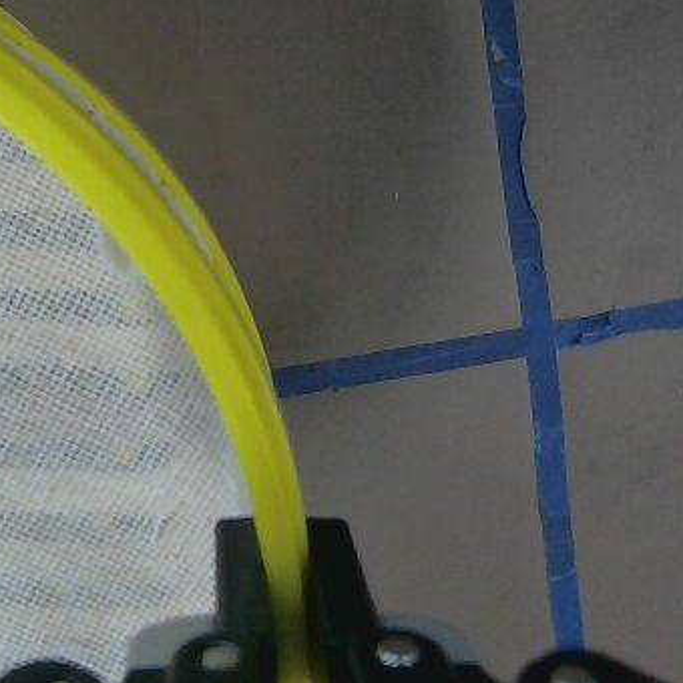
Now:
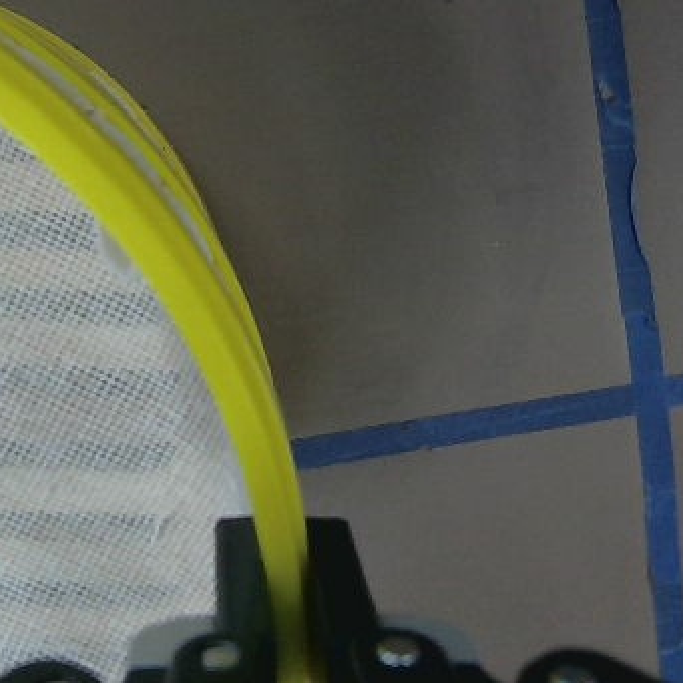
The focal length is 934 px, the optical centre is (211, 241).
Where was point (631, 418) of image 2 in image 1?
[522, 360]
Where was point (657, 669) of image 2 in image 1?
[548, 596]
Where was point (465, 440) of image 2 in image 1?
[368, 381]
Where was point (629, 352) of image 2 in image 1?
[520, 298]
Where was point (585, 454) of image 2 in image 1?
[480, 394]
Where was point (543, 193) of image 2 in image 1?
[440, 149]
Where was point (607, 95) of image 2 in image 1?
[499, 57]
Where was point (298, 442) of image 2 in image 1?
hidden
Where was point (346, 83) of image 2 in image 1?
[257, 42]
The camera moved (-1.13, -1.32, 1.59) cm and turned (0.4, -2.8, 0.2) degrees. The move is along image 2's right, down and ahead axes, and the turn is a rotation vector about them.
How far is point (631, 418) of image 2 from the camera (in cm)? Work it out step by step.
In image 1: (522, 360)
Lens distortion: small
With the camera's turn undone = (522, 360) rotated by (-0.4, 2.8, -0.2) degrees = (574, 368)
Parallax in x = 574 − 631 = -57 px
Pixels from centre = 574 − 211 = 363 px
Depth = (focal length × move right − pixels from centre × move ahead) / parallax = (934 × (-1.13) − 363 × 1.59) / (-57) = (-1055.42 − 577.17) / (-57) = -1632.59 / (-57) = 28.6 cm
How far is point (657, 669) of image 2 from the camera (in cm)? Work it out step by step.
In image 1: (548, 596)
Lens distortion: small
With the camera's turn undone = (548, 596) rotated by (-0.4, 2.8, -0.2) degrees = (603, 609)
Parallax in y = 609 − 669 = -60 px
Pixels from centre = 609 − 241 = 368 px
Depth = (focal length × move down − pixels from centre × move ahead) / parallax = (934 × (-1.32) − 368 × 1.59) / (-60) = (-1232.88 − 585.12) / (-60) = -1818 / (-60) = 30.3 cm
